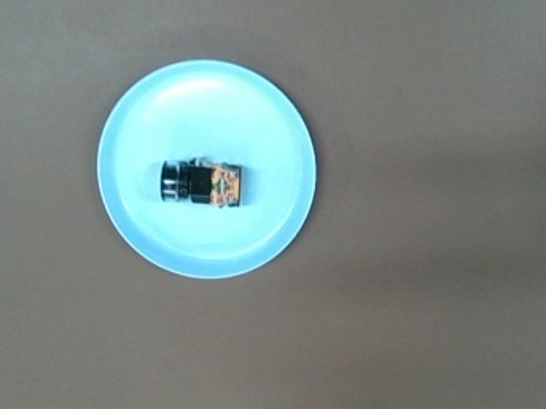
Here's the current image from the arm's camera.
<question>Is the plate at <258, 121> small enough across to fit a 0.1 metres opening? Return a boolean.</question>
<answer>false</answer>
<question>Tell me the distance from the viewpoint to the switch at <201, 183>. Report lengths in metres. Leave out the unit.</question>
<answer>0.512</answer>
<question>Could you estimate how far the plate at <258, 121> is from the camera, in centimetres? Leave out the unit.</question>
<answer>52.8</answer>
